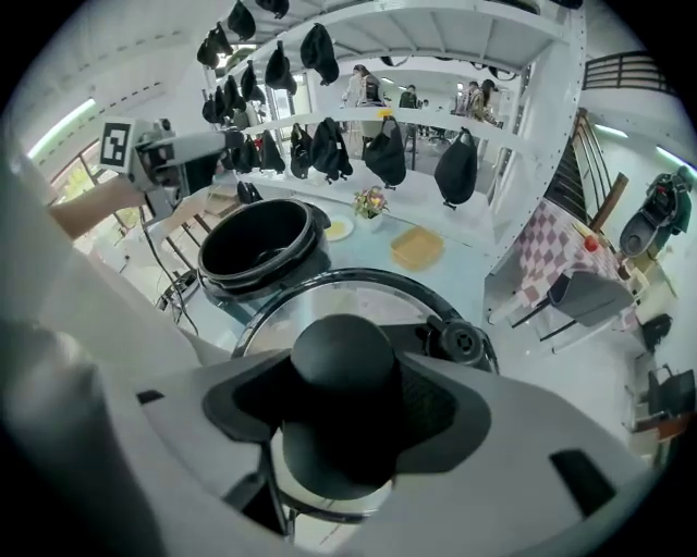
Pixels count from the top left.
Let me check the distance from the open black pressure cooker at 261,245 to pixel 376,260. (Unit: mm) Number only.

315

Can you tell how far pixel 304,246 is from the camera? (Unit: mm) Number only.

238

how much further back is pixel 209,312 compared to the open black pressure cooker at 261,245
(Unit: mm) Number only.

778

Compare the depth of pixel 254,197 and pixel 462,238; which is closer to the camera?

pixel 462,238

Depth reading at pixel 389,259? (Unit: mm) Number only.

484

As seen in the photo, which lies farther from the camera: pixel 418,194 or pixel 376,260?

pixel 418,194

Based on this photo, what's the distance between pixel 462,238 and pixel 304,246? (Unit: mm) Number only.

681

